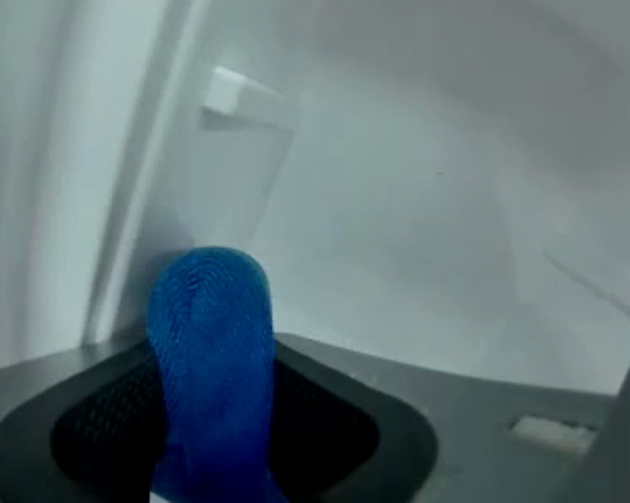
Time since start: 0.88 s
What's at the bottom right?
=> A small whitish piece on a grey surface
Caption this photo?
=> A rounded, textured blue object stands in front of a dark base inside a smooth, pale space.
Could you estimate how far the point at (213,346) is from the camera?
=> 9.0 centimetres.
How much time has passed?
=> 0.88 s
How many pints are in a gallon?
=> 8 pints
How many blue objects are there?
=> There is one blue object.
